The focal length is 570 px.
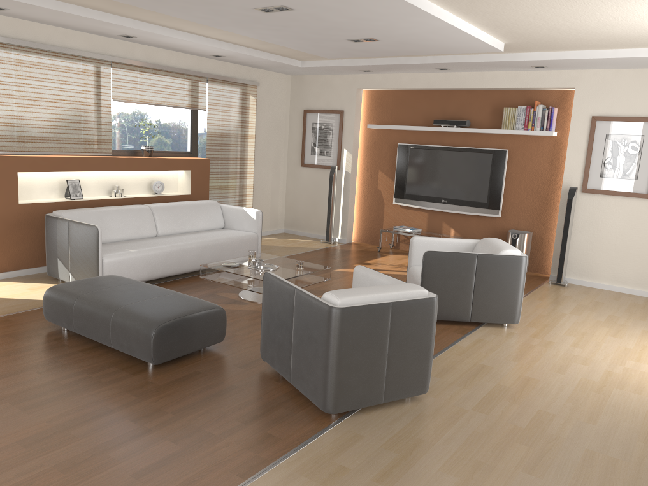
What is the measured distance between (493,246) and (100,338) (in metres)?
3.35

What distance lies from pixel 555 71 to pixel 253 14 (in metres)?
3.92

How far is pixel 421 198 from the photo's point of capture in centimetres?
804

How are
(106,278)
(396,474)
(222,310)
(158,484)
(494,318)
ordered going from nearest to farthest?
(158,484)
(396,474)
(222,310)
(106,278)
(494,318)

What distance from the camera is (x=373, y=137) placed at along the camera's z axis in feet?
27.8

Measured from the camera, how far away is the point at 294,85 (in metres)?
8.89

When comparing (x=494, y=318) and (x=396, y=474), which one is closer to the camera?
(x=396, y=474)

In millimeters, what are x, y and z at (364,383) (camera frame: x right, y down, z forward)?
(229, 786, 3167)

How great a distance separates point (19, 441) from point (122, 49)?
490cm

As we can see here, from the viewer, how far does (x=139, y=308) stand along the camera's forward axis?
3.80 meters

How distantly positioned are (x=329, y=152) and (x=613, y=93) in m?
3.93

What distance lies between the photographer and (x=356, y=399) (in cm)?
316

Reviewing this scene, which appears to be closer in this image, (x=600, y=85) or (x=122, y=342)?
(x=122, y=342)

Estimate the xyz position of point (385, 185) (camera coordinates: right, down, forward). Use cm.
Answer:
(92, -86, 846)

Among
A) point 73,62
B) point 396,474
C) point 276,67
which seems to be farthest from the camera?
point 276,67

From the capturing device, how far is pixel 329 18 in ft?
15.1

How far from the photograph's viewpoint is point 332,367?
3.05 meters

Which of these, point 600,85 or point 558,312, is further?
point 600,85

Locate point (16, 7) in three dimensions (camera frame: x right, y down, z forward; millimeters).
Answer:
(-2671, -2050, 4914)

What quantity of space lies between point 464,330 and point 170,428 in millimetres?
2756

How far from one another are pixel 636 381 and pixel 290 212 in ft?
20.1

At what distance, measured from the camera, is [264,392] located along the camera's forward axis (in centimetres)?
344

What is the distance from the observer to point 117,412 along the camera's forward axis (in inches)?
122
